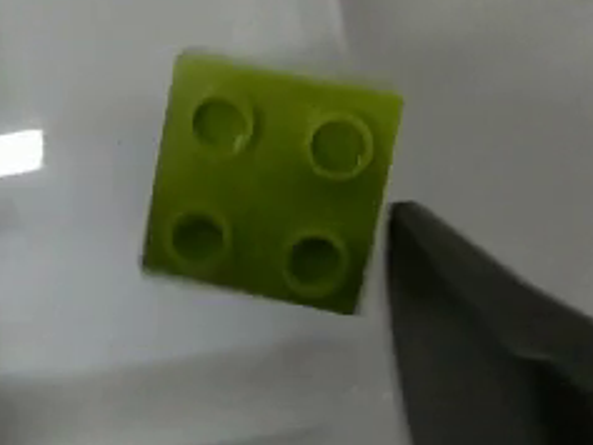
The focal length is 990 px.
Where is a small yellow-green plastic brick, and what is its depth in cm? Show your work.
Pixel: (273, 183)
Edge pixels: (157, 160), (383, 205)
Size in the image = sqrt((383 - 157)^2 + (205 - 160)^2) = 230 px
Physical size ≈ 3.1 cm
Depth = focal length * physical size / size in the image = 990 * 3.1 / 230 = 13.3 cm
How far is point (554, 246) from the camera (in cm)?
22.8
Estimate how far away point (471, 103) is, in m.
0.228
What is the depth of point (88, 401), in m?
0.222
